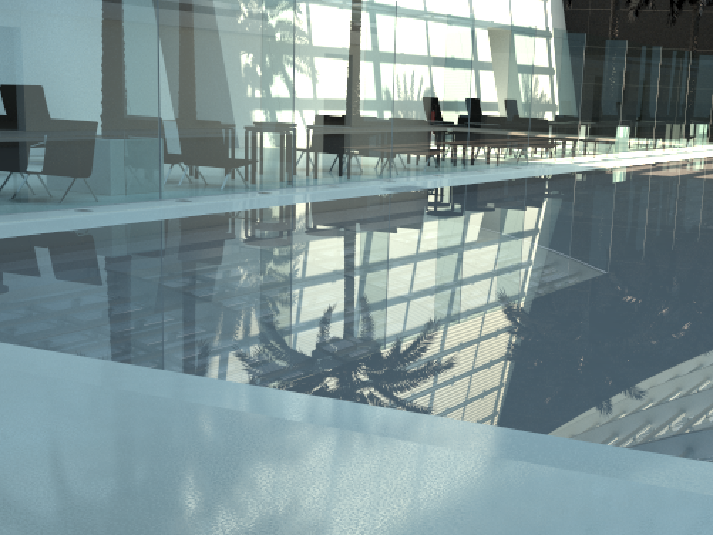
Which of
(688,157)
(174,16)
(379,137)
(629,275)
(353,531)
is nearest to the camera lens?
(353,531)

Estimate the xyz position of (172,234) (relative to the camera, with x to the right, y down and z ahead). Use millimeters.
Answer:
(-1749, -300, 12208)

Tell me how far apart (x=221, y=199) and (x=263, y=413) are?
9.86 meters

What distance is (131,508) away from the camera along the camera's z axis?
4.25 metres

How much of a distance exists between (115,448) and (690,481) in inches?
90.0

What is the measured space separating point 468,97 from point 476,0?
16.7 meters

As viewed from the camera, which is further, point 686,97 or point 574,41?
point 686,97

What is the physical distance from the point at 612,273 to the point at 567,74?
16122mm

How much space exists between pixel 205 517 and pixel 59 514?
0.49 meters

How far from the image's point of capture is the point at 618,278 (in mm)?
10378

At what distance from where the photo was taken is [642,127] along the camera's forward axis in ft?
102

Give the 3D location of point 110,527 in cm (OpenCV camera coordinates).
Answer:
(-81, 85, 407)

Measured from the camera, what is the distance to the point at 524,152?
24526 mm

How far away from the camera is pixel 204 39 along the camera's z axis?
1542 cm

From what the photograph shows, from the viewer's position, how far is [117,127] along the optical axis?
14.2 metres

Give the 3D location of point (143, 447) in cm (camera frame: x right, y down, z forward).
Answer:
(-85, 72, 498)

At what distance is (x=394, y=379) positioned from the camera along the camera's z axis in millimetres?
6475

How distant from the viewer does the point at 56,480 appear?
14.9ft

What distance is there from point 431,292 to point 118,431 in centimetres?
442

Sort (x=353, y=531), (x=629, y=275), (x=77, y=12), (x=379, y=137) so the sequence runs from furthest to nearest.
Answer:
(x=379, y=137) → (x=77, y=12) → (x=629, y=275) → (x=353, y=531)

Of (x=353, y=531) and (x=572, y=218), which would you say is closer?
(x=353, y=531)

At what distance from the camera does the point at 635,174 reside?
79.7ft

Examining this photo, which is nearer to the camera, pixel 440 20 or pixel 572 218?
pixel 572 218
